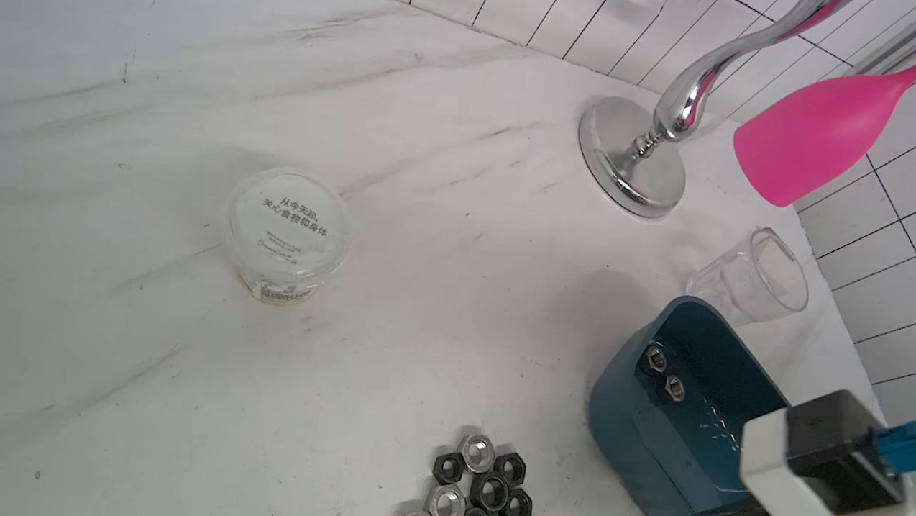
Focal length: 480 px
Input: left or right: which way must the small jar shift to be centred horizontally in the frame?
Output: Right.
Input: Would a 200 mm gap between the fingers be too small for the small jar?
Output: No.
